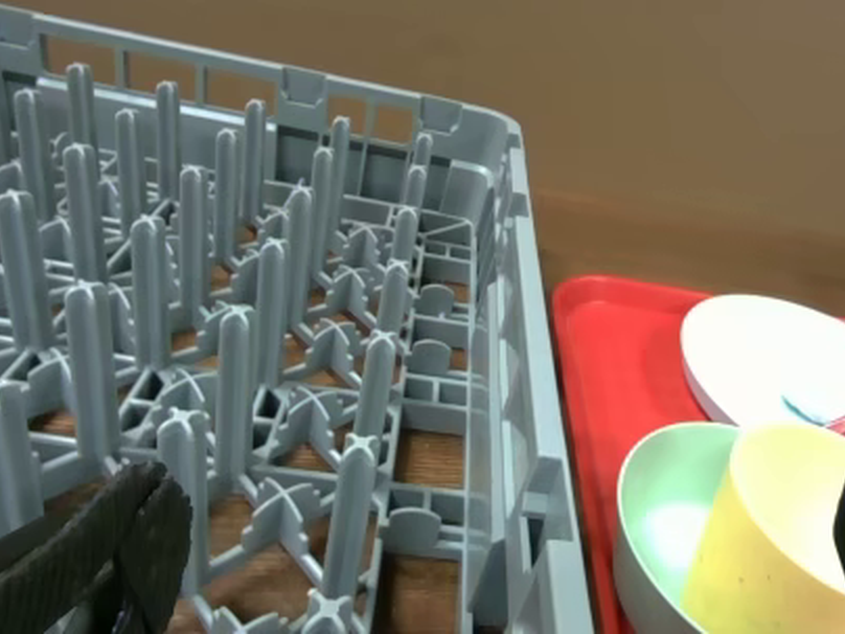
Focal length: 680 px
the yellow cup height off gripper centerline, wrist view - 118 mm down
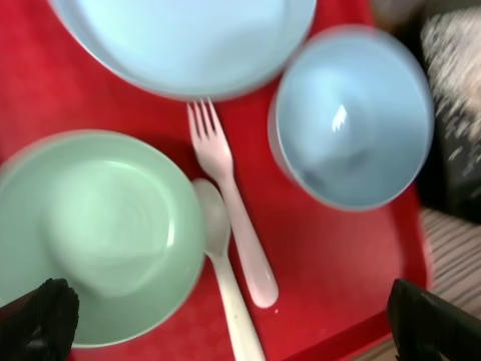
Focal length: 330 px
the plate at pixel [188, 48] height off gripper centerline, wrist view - 56 mm up
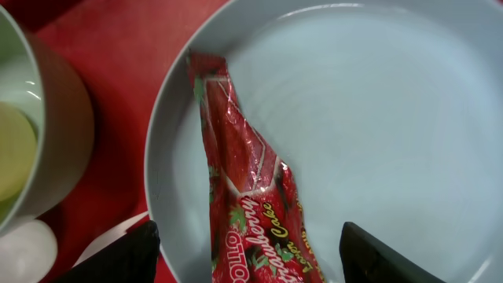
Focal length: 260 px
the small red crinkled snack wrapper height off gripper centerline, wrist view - 21 mm down
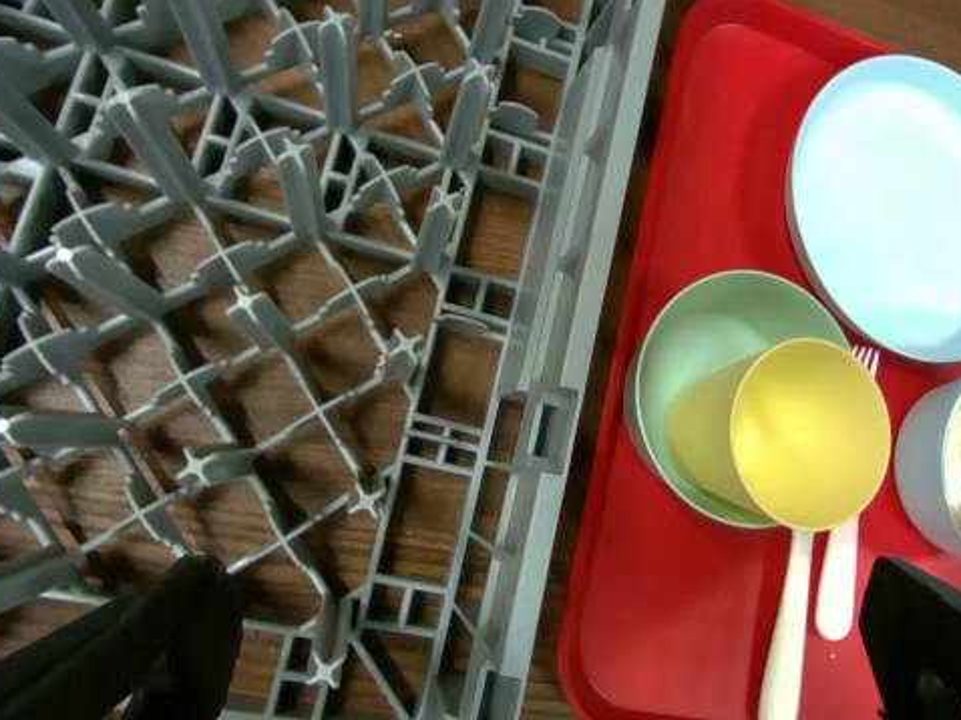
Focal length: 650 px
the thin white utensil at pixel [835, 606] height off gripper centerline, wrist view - 198 mm down
